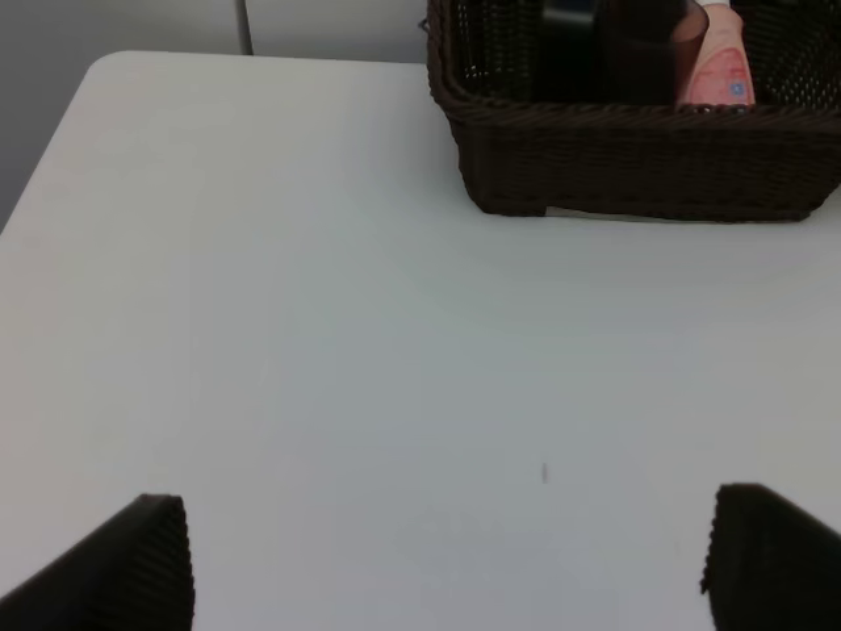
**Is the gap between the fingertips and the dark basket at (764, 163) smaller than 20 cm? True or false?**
False

